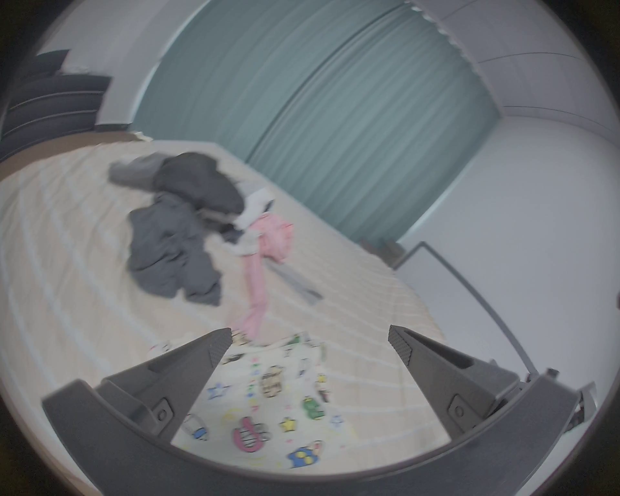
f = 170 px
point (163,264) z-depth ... 0.7 feet
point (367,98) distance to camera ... 3.5 feet
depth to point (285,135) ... 4.0 feet
